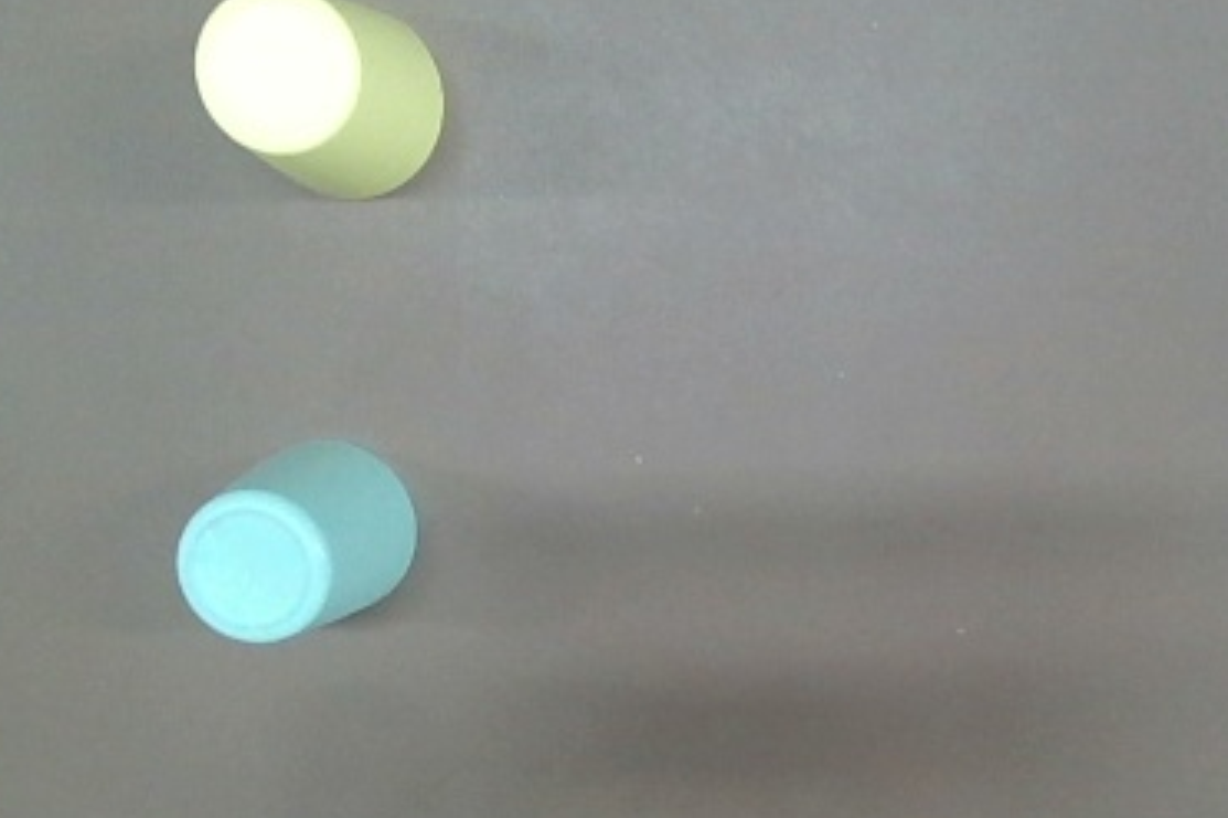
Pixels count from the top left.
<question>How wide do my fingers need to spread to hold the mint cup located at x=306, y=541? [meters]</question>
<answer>roughly 0.063 m</answer>
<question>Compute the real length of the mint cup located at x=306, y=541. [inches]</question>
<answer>It comes to about 3.9 in.</answer>
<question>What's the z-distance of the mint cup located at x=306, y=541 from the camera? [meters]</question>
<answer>About 0.454 m from the camera.</answer>
